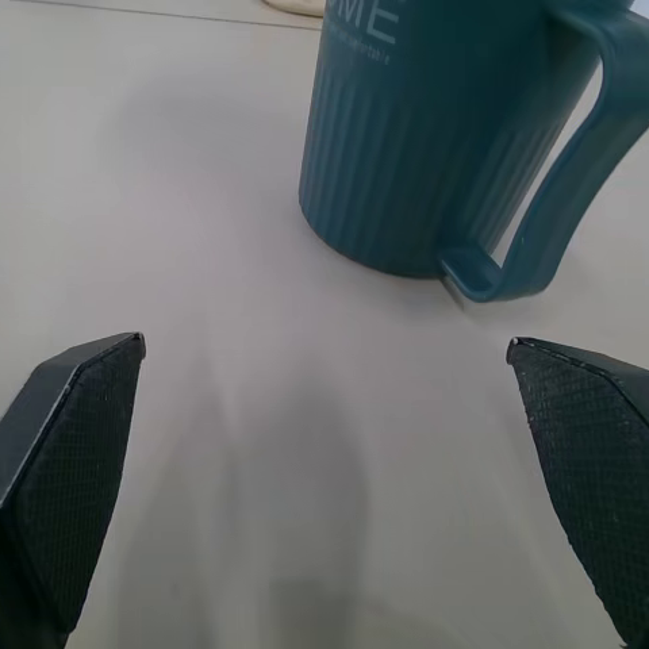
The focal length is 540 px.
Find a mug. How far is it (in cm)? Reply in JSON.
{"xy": [445, 149], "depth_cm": 15.2}
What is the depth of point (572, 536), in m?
0.079
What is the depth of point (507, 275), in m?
0.155
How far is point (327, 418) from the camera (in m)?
0.142
